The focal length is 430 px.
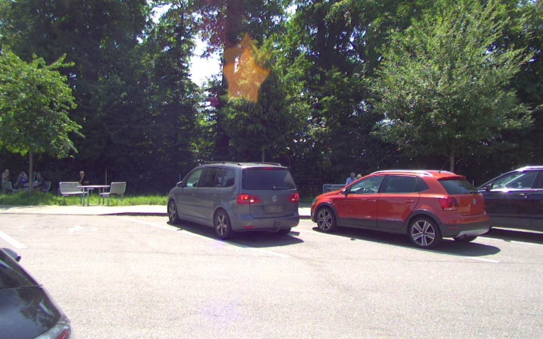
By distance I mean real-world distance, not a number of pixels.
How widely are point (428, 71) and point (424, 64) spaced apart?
12.9 inches

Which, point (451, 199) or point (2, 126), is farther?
point (2, 126)

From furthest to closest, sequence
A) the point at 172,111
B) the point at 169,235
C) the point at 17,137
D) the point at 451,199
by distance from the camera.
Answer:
the point at 172,111 > the point at 17,137 > the point at 169,235 > the point at 451,199

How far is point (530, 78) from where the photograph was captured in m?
23.0

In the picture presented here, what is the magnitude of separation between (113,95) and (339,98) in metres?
13.9

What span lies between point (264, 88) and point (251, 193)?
10815 millimetres

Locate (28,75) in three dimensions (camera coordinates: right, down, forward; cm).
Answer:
(-1025, -382, 1699)

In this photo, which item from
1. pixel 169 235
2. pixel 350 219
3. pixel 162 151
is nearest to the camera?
pixel 169 235

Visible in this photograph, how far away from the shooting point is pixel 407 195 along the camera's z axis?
906cm

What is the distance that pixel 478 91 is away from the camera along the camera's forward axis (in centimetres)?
1885

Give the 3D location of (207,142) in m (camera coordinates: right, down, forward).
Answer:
(-4.74, -1.92, 31.08)

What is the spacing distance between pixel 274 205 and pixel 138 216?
5.34 meters

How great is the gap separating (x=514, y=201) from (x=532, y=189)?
1.44 feet

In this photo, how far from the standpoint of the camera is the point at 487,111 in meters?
17.0

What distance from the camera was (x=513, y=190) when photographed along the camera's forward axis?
10412mm

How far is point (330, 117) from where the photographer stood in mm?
27795

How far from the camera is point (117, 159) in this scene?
2651cm

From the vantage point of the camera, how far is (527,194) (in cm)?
1017

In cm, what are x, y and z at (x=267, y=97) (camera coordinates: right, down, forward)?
(-22, -291, 1822)

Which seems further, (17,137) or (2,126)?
(17,137)

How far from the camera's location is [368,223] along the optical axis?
9.68m

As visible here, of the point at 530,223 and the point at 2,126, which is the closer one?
the point at 530,223

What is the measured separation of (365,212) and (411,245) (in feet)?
4.24
